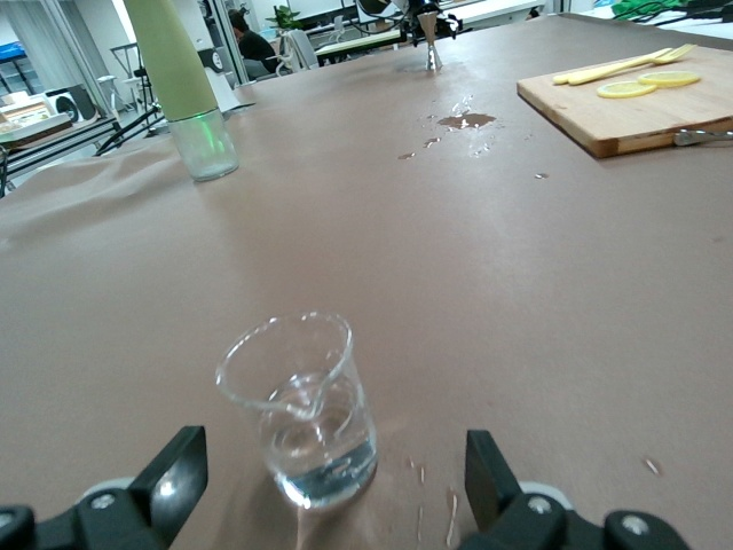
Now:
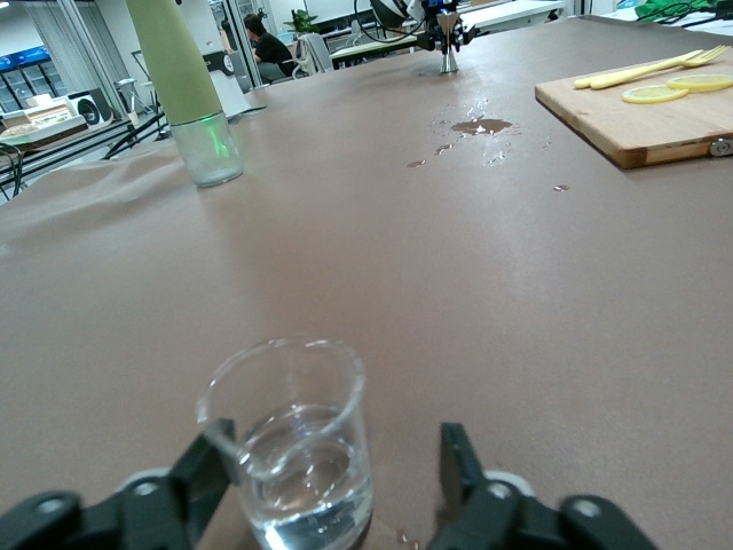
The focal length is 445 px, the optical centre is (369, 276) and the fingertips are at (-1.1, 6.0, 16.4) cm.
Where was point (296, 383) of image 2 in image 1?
[302, 355]
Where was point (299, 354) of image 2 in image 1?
[303, 329]
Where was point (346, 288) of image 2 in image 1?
[344, 269]
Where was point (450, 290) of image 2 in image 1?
[443, 267]
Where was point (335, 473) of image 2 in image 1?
[337, 426]
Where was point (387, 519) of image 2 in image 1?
[391, 467]
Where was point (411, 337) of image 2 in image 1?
[408, 309]
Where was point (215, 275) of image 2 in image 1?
[218, 262]
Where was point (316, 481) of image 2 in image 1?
[323, 435]
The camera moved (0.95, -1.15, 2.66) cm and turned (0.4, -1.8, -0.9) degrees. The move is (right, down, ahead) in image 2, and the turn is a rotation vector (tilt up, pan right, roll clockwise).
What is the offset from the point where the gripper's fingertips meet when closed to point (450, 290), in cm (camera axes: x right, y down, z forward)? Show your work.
In image 1: (443, 267)
Lens distortion: small
Without the rotation = (443, 267) rotated by (-0.4, 1.8, 0.9) degrees = (458, 271)
Disparity in y = 271 − 290 = -19 px
Pixels from centre = 271 − 276 = -5 px
Depth = (focal length × move down − pixels from centre × move ahead) / disparity = (445 × (-1.15) − (-5) × 2.66) / (-19) = (-511.75 − (-13.3)) / (-19) = -498.45 / (-19) = 26.2 cm
Right of the camera = (x − centre x) × depth / focal length = (450 − 369) × 26.2 / 445 = 4.8 cm
Down from the camera = (y − centre y) × depth / focal length = (290 − 276) × 26.2 / 445 = 0.8 cm
From the fingertips = (right, down, depth) − fingertips = (4.8, 0.8, 26.2) − (-1.1, 6.0, 16.4) = (5.9, -5.2, 9.8) cm
If I closed now, would that point be between the fingertips? no
